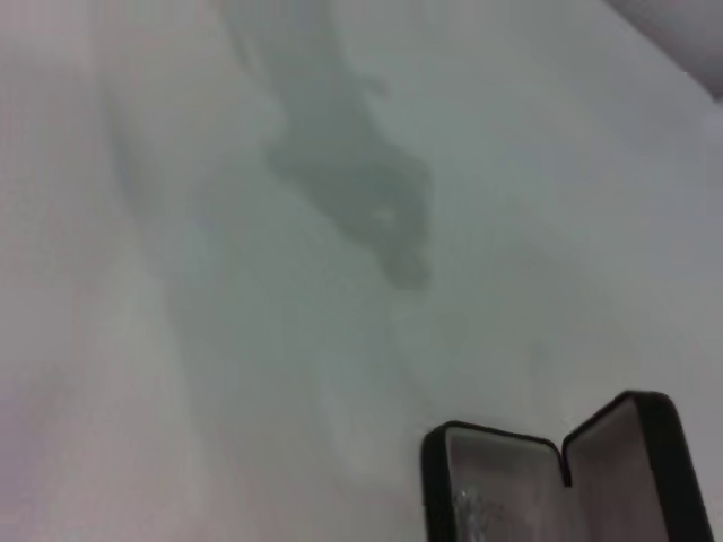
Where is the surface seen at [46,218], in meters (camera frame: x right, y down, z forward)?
(-0.101, -0.017, 0.217)

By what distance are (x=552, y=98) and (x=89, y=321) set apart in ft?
1.197

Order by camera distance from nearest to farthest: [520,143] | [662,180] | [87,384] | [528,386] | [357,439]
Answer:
[87,384]
[357,439]
[528,386]
[520,143]
[662,180]

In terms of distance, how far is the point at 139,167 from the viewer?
246 millimetres

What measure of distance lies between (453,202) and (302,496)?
0.580 ft

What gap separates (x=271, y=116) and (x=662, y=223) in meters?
0.311

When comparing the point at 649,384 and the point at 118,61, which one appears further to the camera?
the point at 649,384

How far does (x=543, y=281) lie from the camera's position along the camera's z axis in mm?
364

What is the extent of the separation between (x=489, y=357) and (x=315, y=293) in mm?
94

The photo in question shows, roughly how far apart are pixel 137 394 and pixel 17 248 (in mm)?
57

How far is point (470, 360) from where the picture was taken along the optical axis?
303 millimetres

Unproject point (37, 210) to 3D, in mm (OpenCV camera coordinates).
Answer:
(-104, -20, 217)

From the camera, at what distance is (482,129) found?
15.71 inches

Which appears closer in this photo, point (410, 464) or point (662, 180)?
point (410, 464)

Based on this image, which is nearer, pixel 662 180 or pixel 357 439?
pixel 357 439

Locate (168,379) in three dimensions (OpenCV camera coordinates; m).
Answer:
(-0.063, 0.034, 0.216)

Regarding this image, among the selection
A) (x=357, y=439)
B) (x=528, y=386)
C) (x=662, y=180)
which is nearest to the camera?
(x=357, y=439)

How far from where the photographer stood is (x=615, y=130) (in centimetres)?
51.2

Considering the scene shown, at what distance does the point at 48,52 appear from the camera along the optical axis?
246 mm

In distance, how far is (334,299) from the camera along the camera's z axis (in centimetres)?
27.1

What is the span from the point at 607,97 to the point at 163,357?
1.414ft

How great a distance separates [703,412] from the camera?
0.398 metres

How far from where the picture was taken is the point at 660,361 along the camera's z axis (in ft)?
1.304
